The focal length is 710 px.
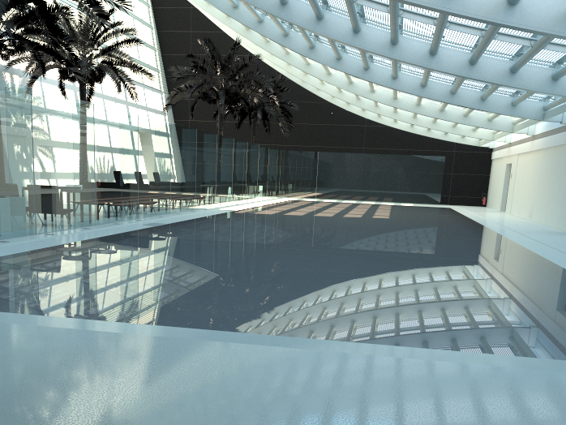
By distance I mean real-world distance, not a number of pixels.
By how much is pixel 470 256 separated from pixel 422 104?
17383 mm

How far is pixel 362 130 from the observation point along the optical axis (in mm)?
43271

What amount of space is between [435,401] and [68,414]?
86.9 inches

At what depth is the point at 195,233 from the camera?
1594cm

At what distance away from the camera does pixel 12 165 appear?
12793 millimetres

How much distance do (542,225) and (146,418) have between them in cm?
2387

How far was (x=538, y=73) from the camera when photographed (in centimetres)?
1798

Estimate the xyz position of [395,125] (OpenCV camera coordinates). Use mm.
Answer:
(6318, -4754, 42489)

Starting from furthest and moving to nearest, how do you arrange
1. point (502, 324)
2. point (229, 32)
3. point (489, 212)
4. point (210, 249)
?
point (229, 32) → point (489, 212) → point (210, 249) → point (502, 324)

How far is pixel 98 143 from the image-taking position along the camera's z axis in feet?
54.3

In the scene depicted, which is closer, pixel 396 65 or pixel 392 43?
pixel 392 43

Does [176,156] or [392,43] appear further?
[176,156]

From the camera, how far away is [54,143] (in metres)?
14.4

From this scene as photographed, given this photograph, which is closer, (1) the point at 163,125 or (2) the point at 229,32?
(1) the point at 163,125

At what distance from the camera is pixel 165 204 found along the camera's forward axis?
21493 mm

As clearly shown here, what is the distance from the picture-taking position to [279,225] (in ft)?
64.7

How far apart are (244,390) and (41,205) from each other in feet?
34.8

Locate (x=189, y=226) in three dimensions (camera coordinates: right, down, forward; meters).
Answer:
(-2.34, 0.35, 17.95)

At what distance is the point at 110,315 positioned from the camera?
661 centimetres

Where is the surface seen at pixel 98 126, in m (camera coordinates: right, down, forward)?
(-4.17, -1.89, 16.55)

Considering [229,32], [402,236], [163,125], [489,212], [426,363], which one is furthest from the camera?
[229,32]

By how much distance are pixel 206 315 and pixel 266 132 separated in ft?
119

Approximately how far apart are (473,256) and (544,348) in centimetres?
780
